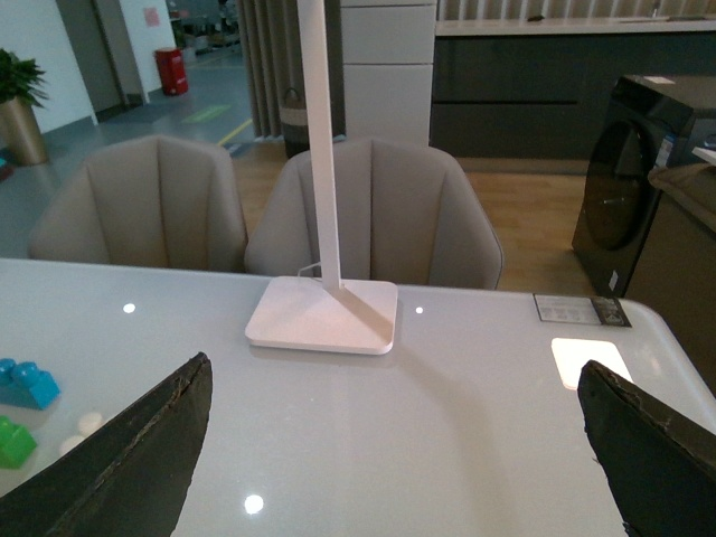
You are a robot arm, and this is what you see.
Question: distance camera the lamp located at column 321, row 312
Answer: It's about 71.2 centimetres away.

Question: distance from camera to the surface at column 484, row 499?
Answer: The surface at column 484, row 499 sits about 46.9 centimetres away.

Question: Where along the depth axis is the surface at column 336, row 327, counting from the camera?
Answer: Approximately 67.9 centimetres.

